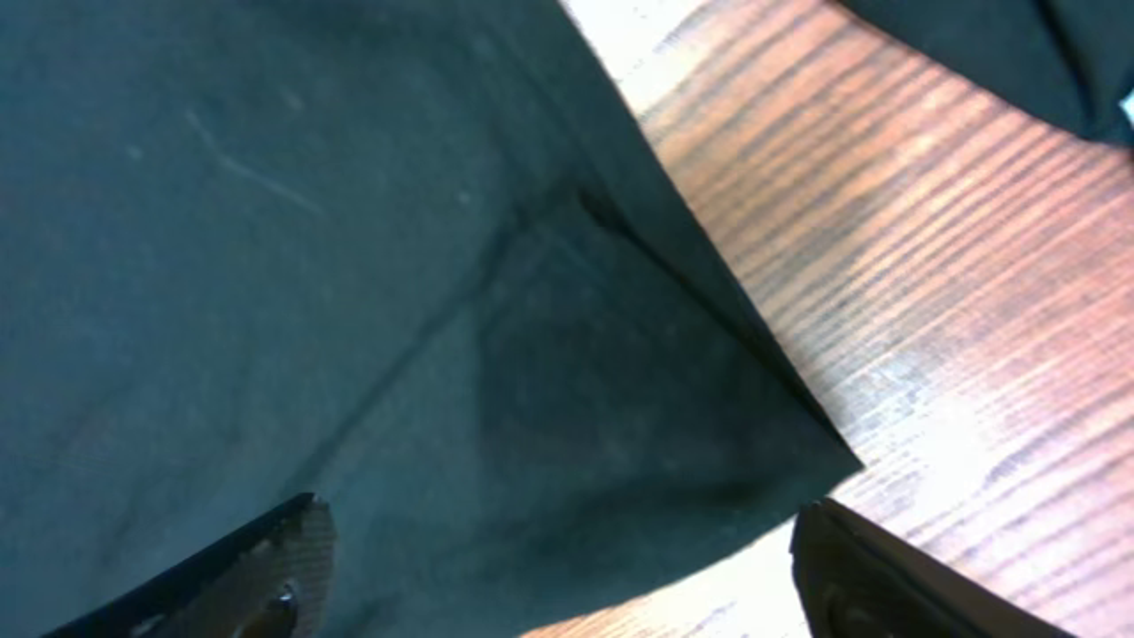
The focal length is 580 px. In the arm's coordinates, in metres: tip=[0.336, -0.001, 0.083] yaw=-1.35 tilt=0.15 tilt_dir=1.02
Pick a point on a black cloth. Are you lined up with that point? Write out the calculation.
Black cloth: at (372, 295)
Where the gripper would land: (595, 336)
Offset right in the picture ≈ -0.073 m
Offset up in the picture ≈ 0.010 m
Picture right, in the arm's axes = (cos(yaw), sin(yaw)) = (cos(-1.35), sin(-1.35)) = (0.219, -0.976)
Picture up, in the arm's axes = (-sin(yaw), cos(yaw)) = (0.976, 0.219)
Move = offset right · picture right + offset up · picture up = -0.073 · (0.219, -0.976) + 0.010 · (0.976, 0.219) = (-0.006, 0.073) m
Goal = tip + move = (0.336, -0.001) + (-0.006, 0.073) = (0.330, 0.072) m
Length of the move = √((-0.006)² + 0.073²) = 0.073 m
Lined up (within 0.02 m)? 0.073 ≥ 0.02, so no
